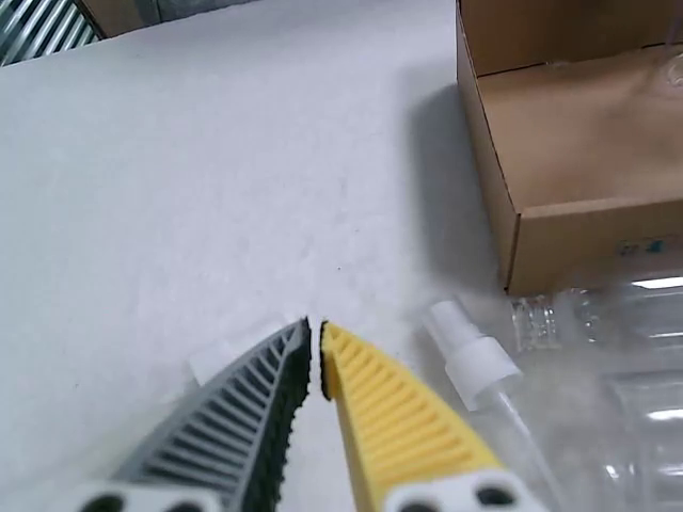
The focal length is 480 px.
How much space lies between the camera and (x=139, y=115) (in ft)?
1.002

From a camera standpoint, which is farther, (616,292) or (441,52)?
(441,52)

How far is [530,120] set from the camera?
0.240 meters

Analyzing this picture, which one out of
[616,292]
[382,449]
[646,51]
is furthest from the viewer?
[646,51]

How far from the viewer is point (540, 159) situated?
0.227 metres

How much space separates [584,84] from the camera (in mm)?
247

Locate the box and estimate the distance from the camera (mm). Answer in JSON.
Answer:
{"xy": [555, 160], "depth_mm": 226}

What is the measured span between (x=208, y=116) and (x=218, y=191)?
0.062 metres

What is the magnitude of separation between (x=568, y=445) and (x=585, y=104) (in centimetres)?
16.6

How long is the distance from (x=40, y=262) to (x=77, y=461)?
4.36 inches

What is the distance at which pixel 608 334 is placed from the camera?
0.563 feet

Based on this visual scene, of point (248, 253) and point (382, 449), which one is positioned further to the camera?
point (248, 253)

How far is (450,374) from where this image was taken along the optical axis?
0.556 ft

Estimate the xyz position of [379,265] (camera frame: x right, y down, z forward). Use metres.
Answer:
(0.021, 0.006, 0.215)

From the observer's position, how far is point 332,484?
0.171 meters

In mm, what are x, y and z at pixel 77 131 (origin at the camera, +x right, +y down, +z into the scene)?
(-161, -76, 309)

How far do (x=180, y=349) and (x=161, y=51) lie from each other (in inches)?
9.04

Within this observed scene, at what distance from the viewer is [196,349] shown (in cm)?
20.8
